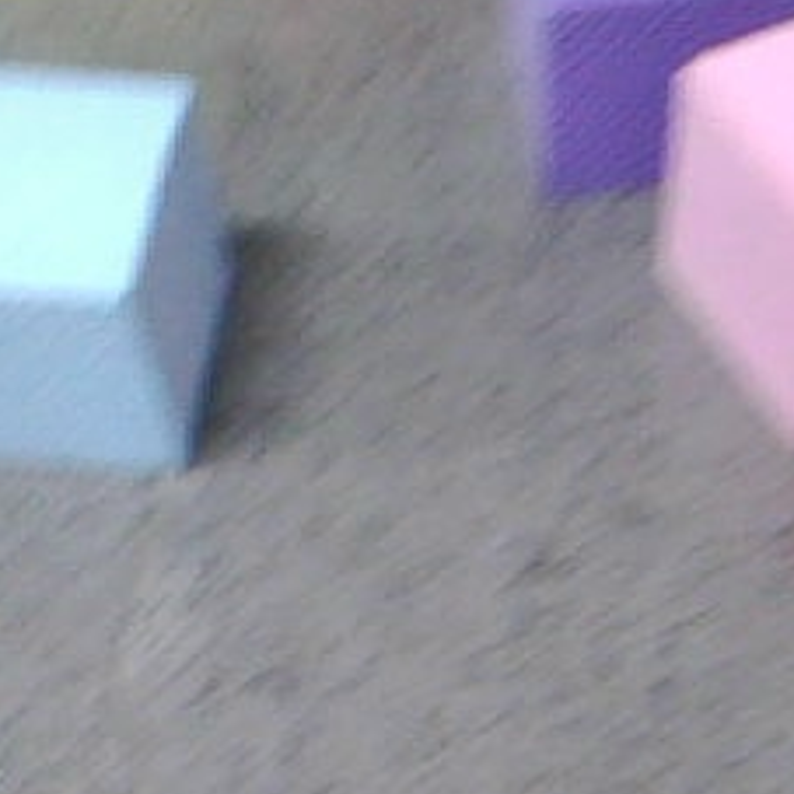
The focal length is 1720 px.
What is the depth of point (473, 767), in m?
0.330
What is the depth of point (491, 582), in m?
0.353
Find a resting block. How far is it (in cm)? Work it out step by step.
Pixel: (29, 274)
Edges: (15, 458), (42, 71)
Size in the image = sqrt((42 - 15)**2 + (458 - 71)**2) = 388 px
True size ~ 8.1 cm
Depth = focal length * true size / size in the image = 1720 * 8.1 / 388 = 35.9 cm
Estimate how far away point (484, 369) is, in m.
0.384
